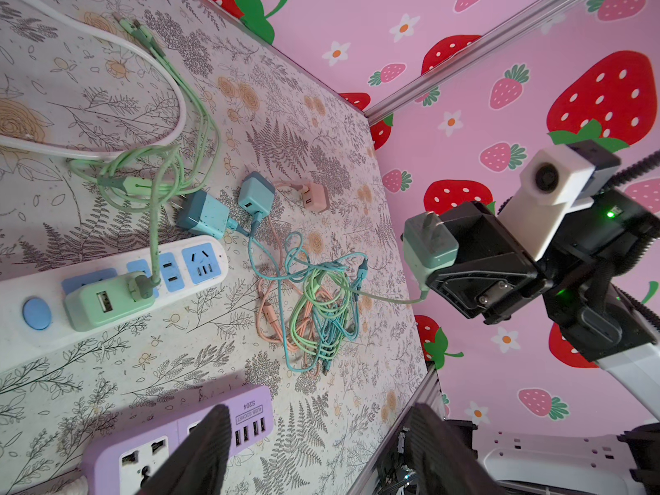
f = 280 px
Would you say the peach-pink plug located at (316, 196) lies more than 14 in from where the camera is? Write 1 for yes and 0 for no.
1
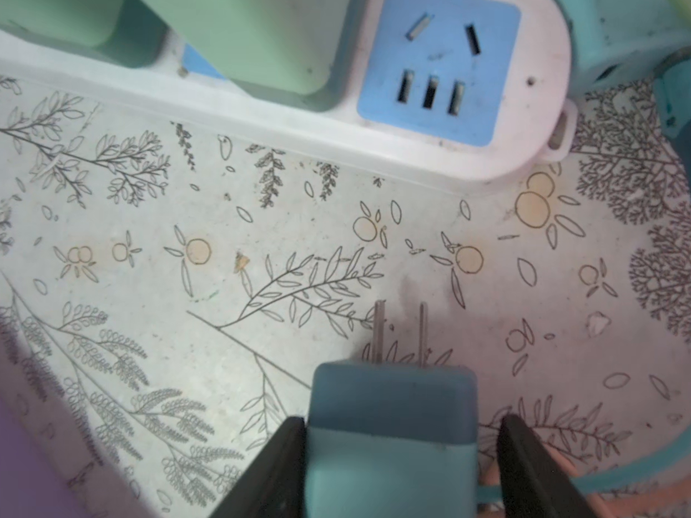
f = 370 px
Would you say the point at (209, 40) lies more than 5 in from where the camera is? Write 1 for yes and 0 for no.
0
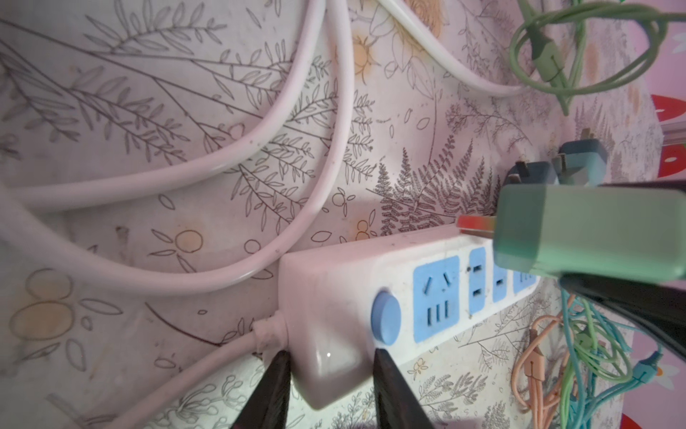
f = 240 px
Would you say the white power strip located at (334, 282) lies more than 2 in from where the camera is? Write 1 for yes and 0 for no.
1
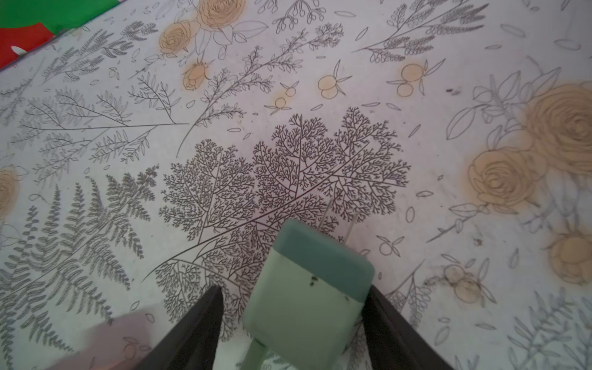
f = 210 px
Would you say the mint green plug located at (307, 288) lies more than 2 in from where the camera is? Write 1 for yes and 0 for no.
1
